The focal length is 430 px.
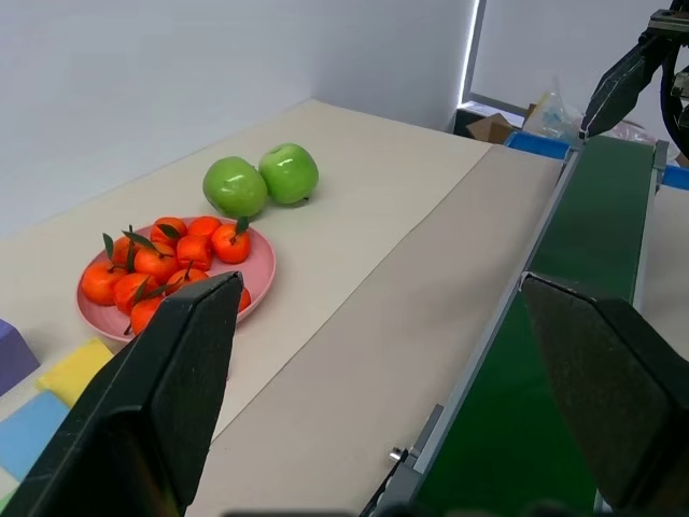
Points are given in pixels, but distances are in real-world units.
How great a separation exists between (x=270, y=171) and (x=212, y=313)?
45.3cm

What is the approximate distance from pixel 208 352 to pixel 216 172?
43.6 cm

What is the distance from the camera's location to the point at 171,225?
44.1 cm

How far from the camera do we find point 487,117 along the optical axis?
144.5cm

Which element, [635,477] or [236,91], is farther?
[236,91]

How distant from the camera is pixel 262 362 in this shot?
0.36 meters

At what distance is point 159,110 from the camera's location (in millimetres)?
612

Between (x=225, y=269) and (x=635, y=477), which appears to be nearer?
(x=635, y=477)

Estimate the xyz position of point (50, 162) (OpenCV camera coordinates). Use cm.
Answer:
(-35.9, -12.0, 51.6)

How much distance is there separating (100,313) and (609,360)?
0.40m

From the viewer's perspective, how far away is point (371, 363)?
0.36m

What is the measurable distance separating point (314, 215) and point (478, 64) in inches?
47.42

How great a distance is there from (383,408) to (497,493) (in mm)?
119

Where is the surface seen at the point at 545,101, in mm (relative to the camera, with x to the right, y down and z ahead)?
(590, -461, 1229)

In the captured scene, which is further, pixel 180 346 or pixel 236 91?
pixel 236 91

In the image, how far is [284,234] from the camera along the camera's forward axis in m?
0.51

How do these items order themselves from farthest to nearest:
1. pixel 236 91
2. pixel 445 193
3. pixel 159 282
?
pixel 236 91 → pixel 445 193 → pixel 159 282

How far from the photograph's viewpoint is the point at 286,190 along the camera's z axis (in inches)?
20.51

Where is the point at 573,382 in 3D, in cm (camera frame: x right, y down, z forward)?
(4.5, 2.4, 8.2)

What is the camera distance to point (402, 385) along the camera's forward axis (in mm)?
341

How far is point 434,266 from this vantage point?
1.499ft

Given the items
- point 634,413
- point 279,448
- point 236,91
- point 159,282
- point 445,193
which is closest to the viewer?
point 634,413

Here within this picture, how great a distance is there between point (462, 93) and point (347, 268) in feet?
4.30
